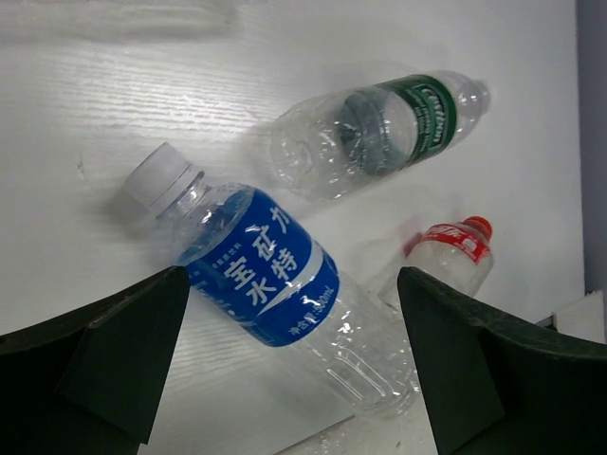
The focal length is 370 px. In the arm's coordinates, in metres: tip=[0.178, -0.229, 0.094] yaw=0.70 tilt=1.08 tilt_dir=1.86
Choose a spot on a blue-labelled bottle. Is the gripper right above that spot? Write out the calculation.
Blue-labelled bottle: at (249, 256)
Where the gripper would land: (258, 270)
Gap right in the picture ≈ -0.005 m
Gap up in the picture ≈ 0.007 m
Picture right, in the arm's axes = (cos(yaw), sin(yaw)) = (cos(0.70), sin(0.70)) = (0.765, 0.644)
Picture up, in the arm's axes = (-sin(yaw), cos(yaw)) = (-0.644, 0.765)
Move = gap right * picture right + gap up * picture up = -0.005 * (0.765, 0.644) + 0.007 * (-0.644, 0.765) = (-0.008, 0.002) m
New position = tip + move = (0.178, -0.229) + (-0.008, 0.002) = (0.170, -0.227) m
Length of the move = sqrt((-0.008)^2 + 0.002^2) = 0.008 m
Lined up (within 0.02 m)? 0.008 < 0.02, so yes
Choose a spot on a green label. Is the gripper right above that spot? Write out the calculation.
Green label: at (424, 94)
Where the gripper would land: (258, 270)
Gap right in the picture ≈ 0.120 m
Gap up in the picture ≈ 0.112 m
Picture right, in the arm's axes = (cos(yaw), sin(yaw)) = (cos(0.70), sin(0.70)) = (0.765, 0.644)
Picture up, in the arm's axes = (-sin(yaw), cos(yaw)) = (-0.644, 0.765)
Move = gap right * picture right + gap up * picture up = 0.120 * (0.765, 0.644) + 0.112 * (-0.644, 0.765) = (0.020, 0.163) m
New position = tip + move = (0.178, -0.229) + (0.020, 0.163) = (0.198, -0.066) m
Length of the move = sqrt(0.020^2 + 0.163^2) = 0.164 m
Lined up (within 0.02 m)? 0.164 >= 0.02, so no
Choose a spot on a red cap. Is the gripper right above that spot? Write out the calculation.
Red cap: at (477, 223)
Where the gripper would land: (258, 270)
Gap right in the picture ≈ 0.253 m
Gap up in the picture ≈ 0.034 m
Picture right, in the arm's axes = (cos(yaw), sin(yaw)) = (cos(0.70), sin(0.70)) = (0.765, 0.644)
Picture up, in the arm's axes = (-sin(yaw), cos(yaw)) = (-0.644, 0.765)
Move = gap right * picture right + gap up * picture up = 0.253 * (0.765, 0.644) + 0.034 * (-0.644, 0.765) = (0.172, 0.189) m
New position = tip + move = (0.178, -0.229) + (0.172, 0.189) = (0.350, -0.040) m
Length of the move = sqrt(0.172^2 + 0.189^2) = 0.256 m
Lined up (within 0.02 m)? 0.256 >= 0.02, so no
